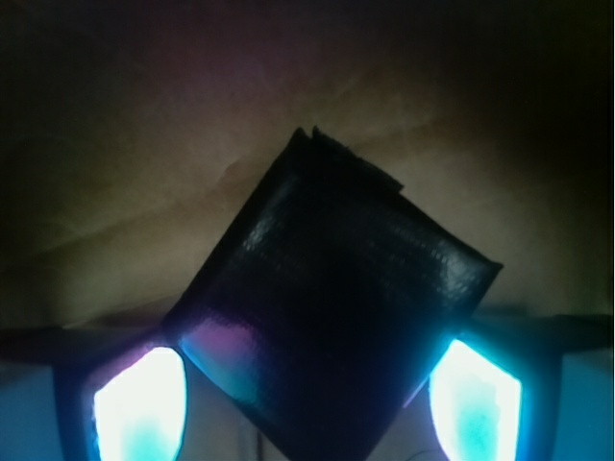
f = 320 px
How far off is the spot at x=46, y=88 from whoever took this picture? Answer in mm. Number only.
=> 83
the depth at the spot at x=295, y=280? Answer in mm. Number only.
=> 78
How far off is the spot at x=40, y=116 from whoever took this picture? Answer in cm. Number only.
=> 8.3
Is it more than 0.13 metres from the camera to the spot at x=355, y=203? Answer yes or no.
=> no
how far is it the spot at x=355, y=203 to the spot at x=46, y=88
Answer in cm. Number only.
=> 9.1
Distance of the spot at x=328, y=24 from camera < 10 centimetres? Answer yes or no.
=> yes
